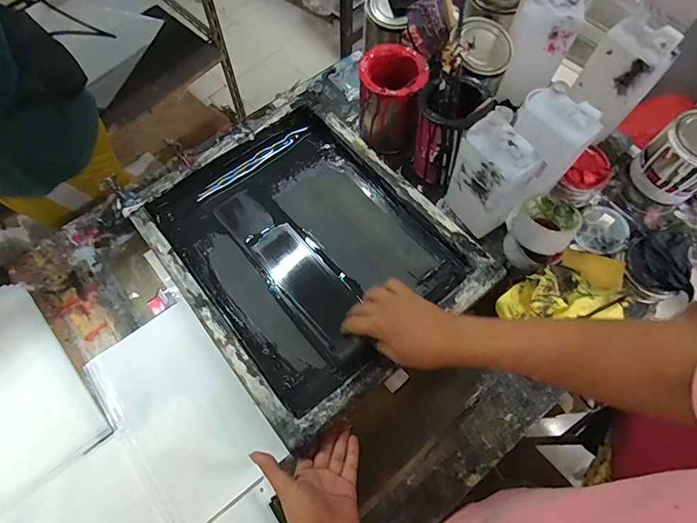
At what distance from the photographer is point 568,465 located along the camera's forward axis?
1.328 metres

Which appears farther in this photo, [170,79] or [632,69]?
[170,79]

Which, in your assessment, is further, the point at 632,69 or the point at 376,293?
the point at 632,69

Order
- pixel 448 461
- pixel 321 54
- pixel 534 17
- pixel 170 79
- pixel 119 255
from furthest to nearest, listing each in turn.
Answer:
pixel 321 54 → pixel 170 79 → pixel 119 255 → pixel 534 17 → pixel 448 461

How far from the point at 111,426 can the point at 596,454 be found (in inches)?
33.13

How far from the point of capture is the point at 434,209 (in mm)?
667

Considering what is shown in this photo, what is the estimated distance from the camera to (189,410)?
0.607 meters

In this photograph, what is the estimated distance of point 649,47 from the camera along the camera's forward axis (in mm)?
606

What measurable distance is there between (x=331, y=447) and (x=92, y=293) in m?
0.472

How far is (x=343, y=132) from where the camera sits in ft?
2.434

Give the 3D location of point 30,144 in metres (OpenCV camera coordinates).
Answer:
(-0.530, -0.194, 0.680)

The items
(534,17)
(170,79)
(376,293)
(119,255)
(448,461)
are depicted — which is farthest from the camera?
(170,79)

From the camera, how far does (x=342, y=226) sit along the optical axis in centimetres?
69.6

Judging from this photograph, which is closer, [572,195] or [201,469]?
[201,469]

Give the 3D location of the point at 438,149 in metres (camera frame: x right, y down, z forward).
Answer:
(0.144, -0.177, 0.648)

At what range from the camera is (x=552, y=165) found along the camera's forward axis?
0.596 metres

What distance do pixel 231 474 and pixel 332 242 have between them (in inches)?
14.85

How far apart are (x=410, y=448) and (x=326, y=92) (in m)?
0.759

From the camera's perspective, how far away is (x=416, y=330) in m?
0.451

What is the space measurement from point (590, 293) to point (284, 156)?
1.885 ft

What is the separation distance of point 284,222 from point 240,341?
0.716ft

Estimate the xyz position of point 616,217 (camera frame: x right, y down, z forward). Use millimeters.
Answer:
(467, -76, 712)

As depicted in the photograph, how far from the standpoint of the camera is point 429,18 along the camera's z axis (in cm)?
68.9
